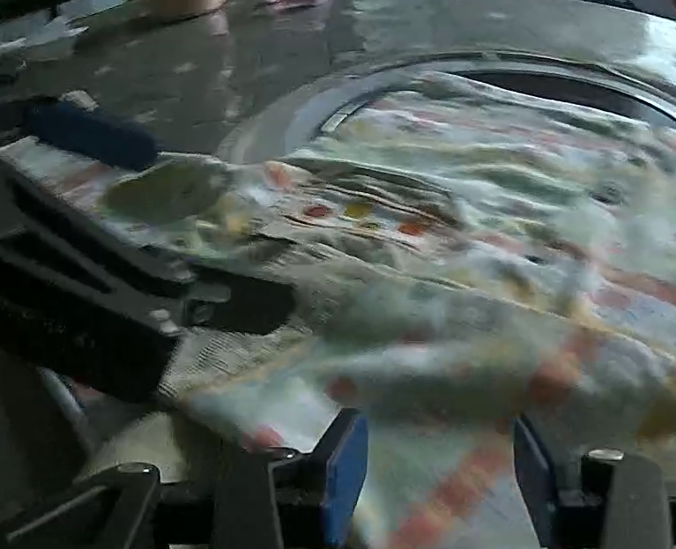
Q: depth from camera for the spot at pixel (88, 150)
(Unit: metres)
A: It's 0.237 metres away.
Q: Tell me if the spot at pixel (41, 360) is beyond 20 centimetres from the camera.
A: no
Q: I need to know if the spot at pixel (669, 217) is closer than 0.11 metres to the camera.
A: no
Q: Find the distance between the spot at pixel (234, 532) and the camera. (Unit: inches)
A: Depth: 3.0 inches.
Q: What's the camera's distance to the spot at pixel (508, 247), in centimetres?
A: I'd say 26.3 centimetres.
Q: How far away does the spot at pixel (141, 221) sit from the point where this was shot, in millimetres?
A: It's about 308 millimetres away.
